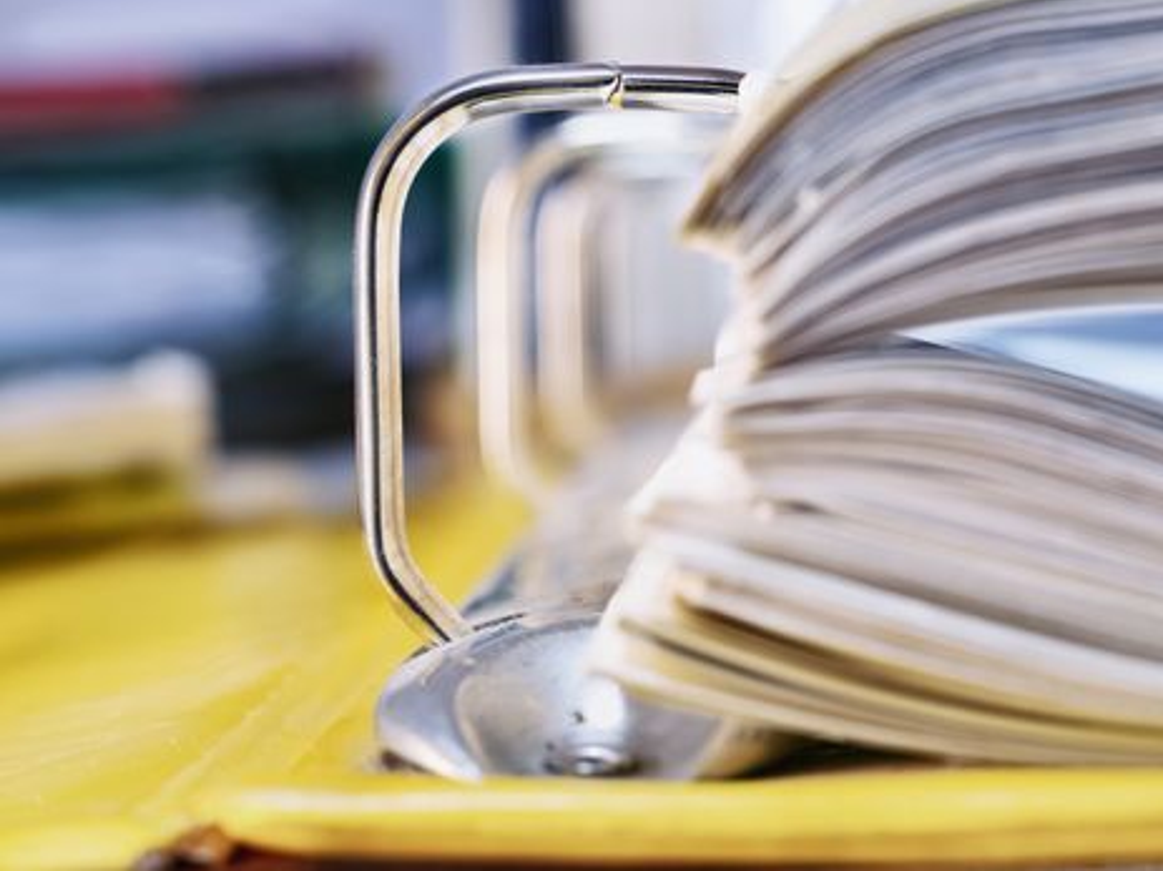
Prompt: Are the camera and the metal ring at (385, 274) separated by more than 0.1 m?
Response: Yes

